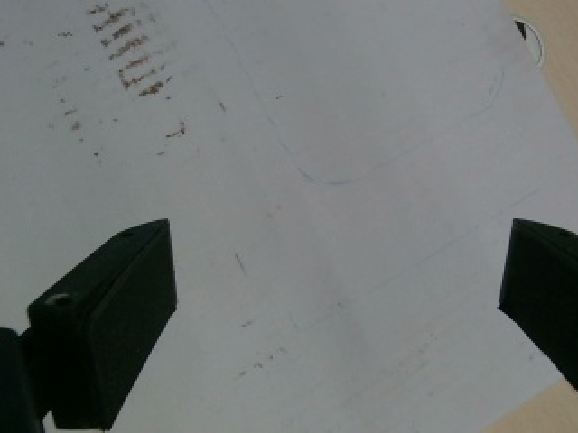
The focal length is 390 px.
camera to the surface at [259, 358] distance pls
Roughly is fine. 26 centimeters.
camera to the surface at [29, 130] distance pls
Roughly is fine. 26 centimeters.
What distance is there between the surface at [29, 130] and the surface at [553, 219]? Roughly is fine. 37 centimeters.
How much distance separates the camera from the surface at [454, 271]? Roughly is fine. 27 centimeters.
